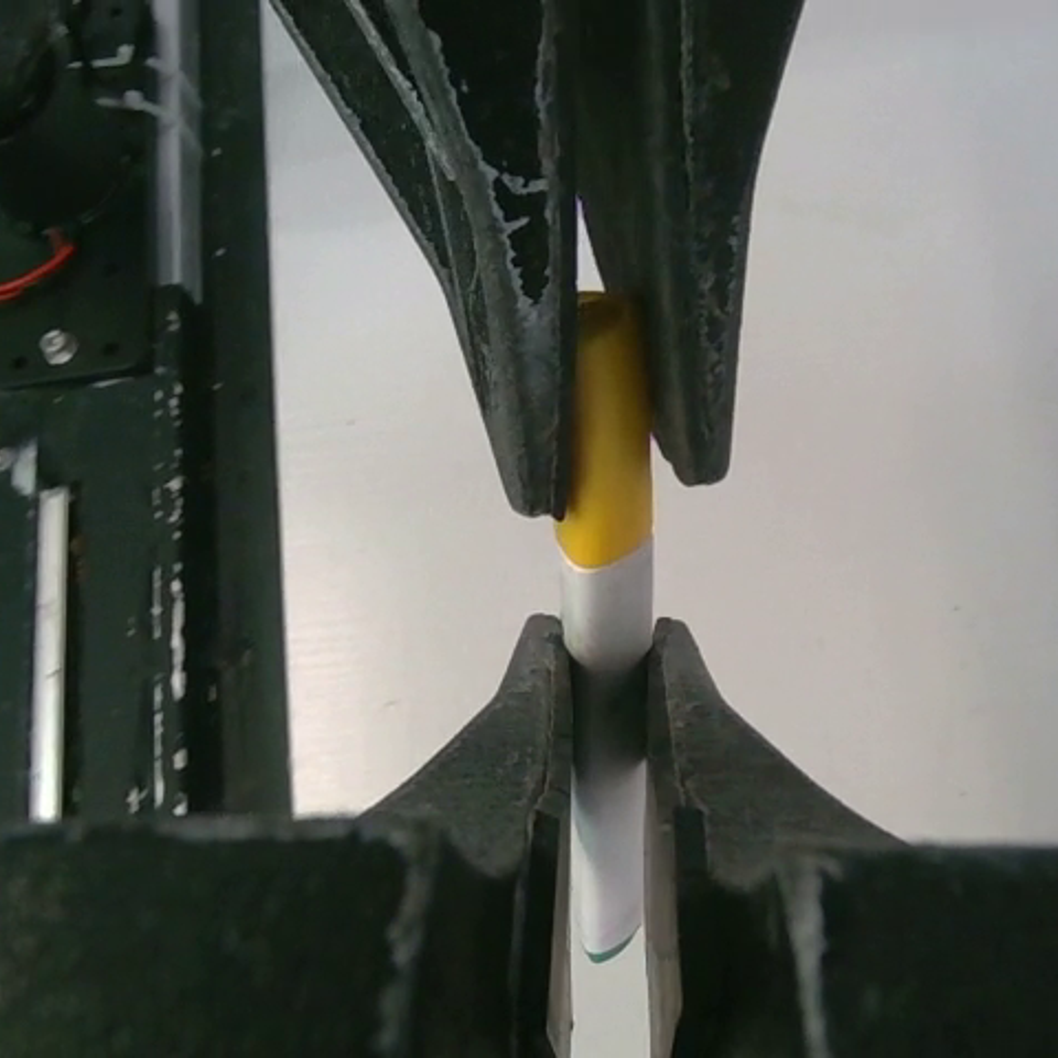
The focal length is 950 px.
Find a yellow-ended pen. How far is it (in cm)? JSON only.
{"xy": [602, 534], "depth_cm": 11.3}
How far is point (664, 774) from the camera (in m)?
0.090
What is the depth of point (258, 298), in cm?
42.2
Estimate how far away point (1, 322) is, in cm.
40.8
